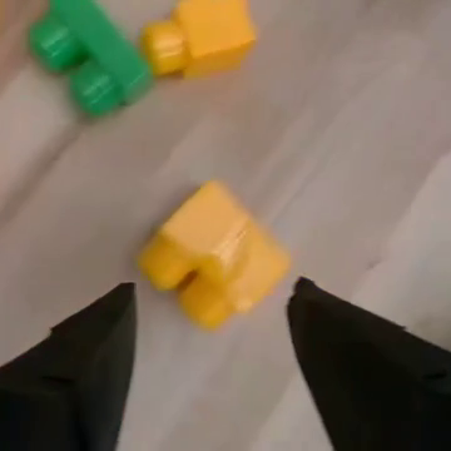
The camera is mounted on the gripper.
If the gripper were to line up with the yellow block at pixel (216, 254), would it shift left or right?

right

Please estimate how far the yellow block at pixel (216, 254) lies ahead of the gripper tips along its pointing axis. Measure in inches. Round it.

roughly 4 inches

